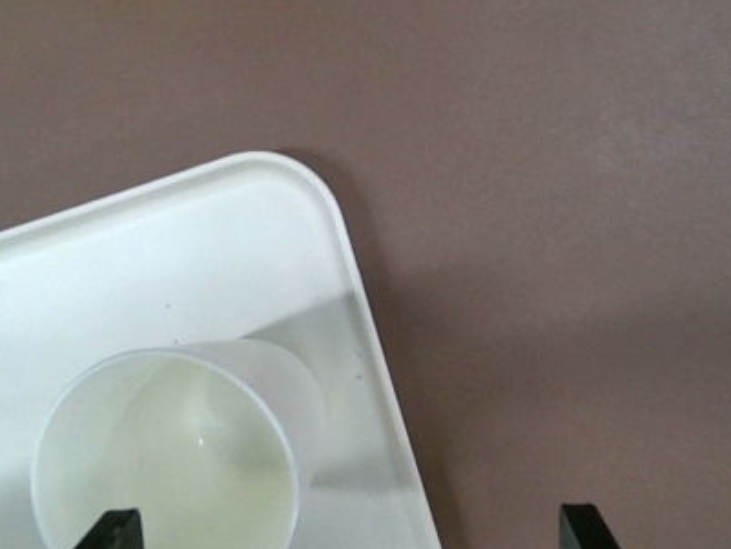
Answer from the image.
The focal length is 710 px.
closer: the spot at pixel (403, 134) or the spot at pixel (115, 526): the spot at pixel (115, 526)
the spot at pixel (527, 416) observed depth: 26.2cm
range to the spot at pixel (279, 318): 27.1cm
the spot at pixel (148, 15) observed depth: 27.4cm
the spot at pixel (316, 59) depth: 26.5cm
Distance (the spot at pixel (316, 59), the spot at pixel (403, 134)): 4.4cm
